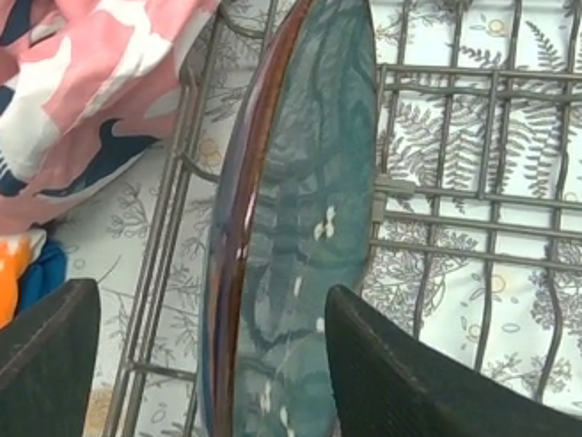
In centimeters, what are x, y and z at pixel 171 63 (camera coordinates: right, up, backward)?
(-5.4, 7.0, -30.8)

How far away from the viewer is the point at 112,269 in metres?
0.40

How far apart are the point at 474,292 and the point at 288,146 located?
19.6 centimetres

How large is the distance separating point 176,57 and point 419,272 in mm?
164

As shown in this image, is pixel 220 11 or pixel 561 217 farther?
pixel 220 11

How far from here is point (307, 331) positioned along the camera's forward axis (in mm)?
249

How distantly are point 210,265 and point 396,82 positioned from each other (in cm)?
24.7

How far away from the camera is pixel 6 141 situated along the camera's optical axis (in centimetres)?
27.5

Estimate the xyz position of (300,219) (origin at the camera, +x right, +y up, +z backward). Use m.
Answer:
(0.003, 0.000, -0.233)

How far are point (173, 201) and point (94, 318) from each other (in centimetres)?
25.2

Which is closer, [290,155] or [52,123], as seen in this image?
[290,155]

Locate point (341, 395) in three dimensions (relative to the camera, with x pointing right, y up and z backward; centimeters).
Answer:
(0.9, -3.4, -13.5)

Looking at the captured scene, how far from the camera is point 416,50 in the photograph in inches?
15.64

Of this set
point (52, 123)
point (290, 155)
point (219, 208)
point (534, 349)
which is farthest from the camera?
point (534, 349)

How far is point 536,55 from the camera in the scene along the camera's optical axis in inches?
15.14

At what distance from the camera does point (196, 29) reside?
0.31 metres

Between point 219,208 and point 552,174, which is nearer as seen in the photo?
point 219,208

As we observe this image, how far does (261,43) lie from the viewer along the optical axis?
0.41m

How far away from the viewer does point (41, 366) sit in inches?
4.12

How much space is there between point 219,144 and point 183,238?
5.9 centimetres

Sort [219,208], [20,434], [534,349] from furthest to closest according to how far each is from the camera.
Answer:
1. [534,349]
2. [219,208]
3. [20,434]

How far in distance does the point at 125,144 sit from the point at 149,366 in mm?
122

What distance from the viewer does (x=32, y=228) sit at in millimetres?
368
